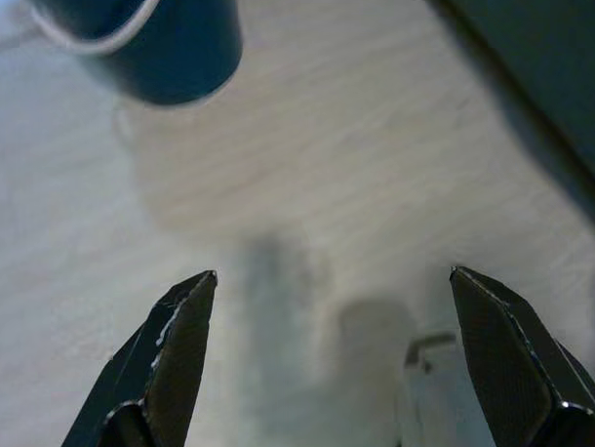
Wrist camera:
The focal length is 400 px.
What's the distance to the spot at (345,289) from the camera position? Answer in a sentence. Along the camera's viewing axis, the spot at (345,289) is 21.7in out.
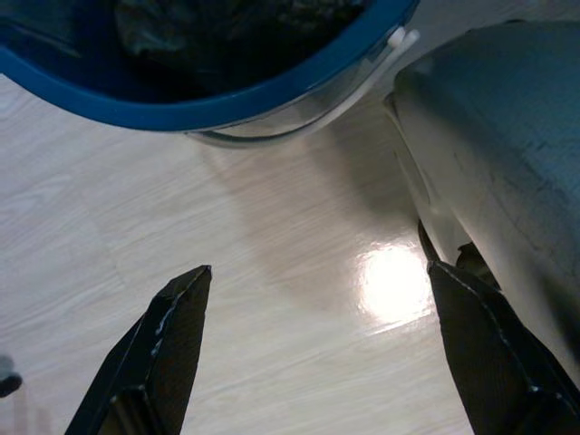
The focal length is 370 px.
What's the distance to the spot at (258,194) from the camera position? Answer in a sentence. Along the camera's viewing axis, the spot at (258,194) is 19.2in out.
